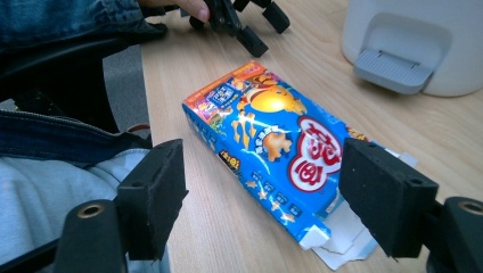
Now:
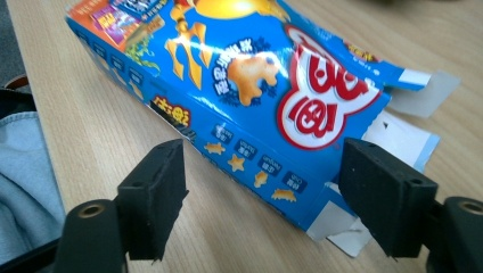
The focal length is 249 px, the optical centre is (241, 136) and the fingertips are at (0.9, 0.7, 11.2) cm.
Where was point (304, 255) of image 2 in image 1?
[299, 261]
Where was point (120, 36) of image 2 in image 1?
[208, 116]
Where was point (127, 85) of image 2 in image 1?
[206, 142]
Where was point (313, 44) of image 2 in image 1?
[319, 128]
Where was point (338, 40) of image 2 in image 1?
[342, 124]
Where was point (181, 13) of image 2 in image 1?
[242, 106]
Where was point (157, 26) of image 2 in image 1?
[228, 112]
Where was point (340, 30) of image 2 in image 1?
[352, 114]
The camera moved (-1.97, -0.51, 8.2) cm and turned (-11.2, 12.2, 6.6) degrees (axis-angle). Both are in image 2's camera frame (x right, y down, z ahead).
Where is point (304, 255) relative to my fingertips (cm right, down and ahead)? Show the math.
Match in image 1: (299, 261)
Lens distortion: small
With the camera's turn undone = (299, 261) rotated by (11.2, -12.2, -6.6) degrees = (253, 198)
Shift in y = 198 - 255 = -57 px
Pixels from centre = 198 - 136 = 62 px
Depth = (focal length * move down - pixels from centre * move ahead) / shift = (249 * (-0.51) - 62 * 8.2) / (-57) = (-126.99 - 508.4) / (-57) = -635.39 / (-57) = 11.1 cm
Right of the camera = (x - centre x) * depth / focal length = (304 - 241) * 11.1 / 249 = 2.8 cm
Down from the camera = (y - centre y) * depth / focal length = (255 - 136) * 11.1 / 249 = 5.3 cm
From the fingertips = (right, down, depth) - fingertips = (2.8, 5.3, 11.1) - (0.9, 0.7, 11.2) = (1.9, 4.6, -0.1) cm
Would closing now pinch that exact spot? no
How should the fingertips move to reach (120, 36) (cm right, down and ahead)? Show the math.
Match in image 1: (208, 116)
Lens distortion: small
With the camera's turn undone = (208, 116) rotated by (11.2, -12.2, -6.6) degrees = (144, 71)
Shift in y = 71 - 36 = 35 px
Pixels from centre = 71 - 136 = -65 px
Depth = (focal length * move down - pixels from centre * move ahead) / shift = (249 * (-0.51) - (-65) * 8.2) / 35 = (-126.99 - (-533)) / 35 = 406.01 / 35 = 11.6 cm
Right of the camera = (x - centre x) * depth / focal length = (120 - 241) * 11.6 / 249 = -5.6 cm
Down from the camera = (y - centre y) * depth / focal length = (36 - 136) * 11.6 / 249 = -4.7 cm
From the fingertips = (right, down, depth) - fingertips = (-5.6, -4.7, 11.6) - (0.9, 0.7, 11.2) = (-6.5, -5.4, 0.4) cm
Would closing now pinch that exact spot? no
